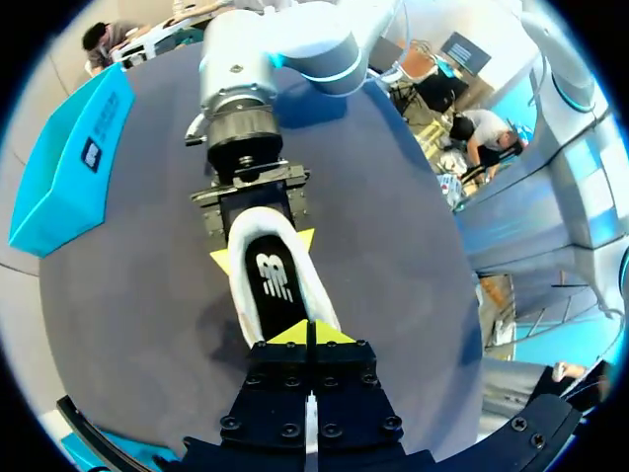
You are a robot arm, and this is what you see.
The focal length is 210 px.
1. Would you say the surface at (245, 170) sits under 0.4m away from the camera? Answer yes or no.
Yes.
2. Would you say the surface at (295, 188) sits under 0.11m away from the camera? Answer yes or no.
No.
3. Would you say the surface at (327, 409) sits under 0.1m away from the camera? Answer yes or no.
Yes.
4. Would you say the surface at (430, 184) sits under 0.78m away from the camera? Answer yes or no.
Yes.
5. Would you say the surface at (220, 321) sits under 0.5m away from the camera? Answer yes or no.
Yes.
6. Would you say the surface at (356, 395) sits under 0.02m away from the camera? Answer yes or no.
No.
